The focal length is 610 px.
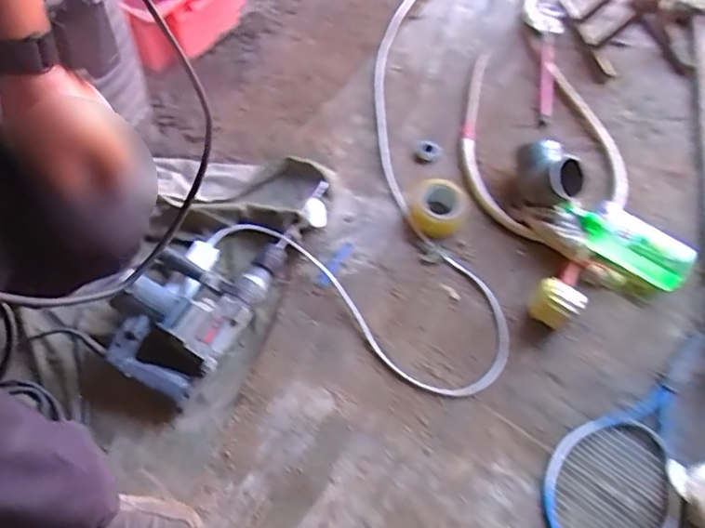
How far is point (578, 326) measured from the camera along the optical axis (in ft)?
3.95

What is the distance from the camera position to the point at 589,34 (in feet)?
5.35

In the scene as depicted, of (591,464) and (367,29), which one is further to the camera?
(367,29)

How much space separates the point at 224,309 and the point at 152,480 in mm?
310

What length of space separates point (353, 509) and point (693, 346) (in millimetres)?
721

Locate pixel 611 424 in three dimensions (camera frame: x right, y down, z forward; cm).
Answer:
(46.2, 28.6, 109.3)

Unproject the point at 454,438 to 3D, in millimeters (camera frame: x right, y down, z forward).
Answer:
(180, 309, 1085)

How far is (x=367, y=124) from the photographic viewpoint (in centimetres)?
143.2

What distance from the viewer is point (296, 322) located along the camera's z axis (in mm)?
1176

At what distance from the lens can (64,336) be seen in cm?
111.8

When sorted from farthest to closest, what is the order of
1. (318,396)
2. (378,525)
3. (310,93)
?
(310,93) → (318,396) → (378,525)

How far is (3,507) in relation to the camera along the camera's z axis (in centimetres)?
53.4

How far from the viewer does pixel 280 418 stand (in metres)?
1.08

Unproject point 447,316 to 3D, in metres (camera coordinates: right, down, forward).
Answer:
(0.186, 0.103, 1.195)

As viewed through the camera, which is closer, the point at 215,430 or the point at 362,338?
the point at 215,430

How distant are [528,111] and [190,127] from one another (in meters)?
0.80

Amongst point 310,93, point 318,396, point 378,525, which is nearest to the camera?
point 378,525

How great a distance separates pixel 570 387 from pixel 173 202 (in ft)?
2.84

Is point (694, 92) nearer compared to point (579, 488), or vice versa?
point (579, 488)

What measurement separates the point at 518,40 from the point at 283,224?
0.85 meters

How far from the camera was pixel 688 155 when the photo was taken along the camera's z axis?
4.637 ft

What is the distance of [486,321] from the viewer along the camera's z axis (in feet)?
3.95

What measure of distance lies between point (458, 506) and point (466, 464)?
0.07 m
